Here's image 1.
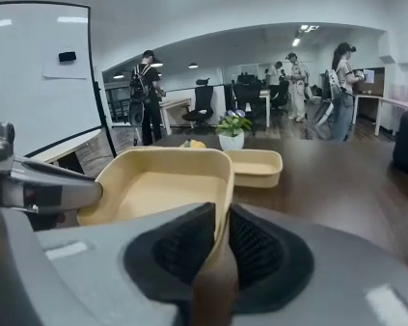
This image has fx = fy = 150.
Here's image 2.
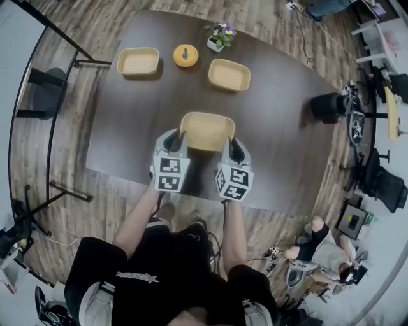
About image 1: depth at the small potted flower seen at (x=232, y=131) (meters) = 0.45
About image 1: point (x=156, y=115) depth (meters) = 2.37
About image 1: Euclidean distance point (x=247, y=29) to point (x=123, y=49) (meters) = 3.59
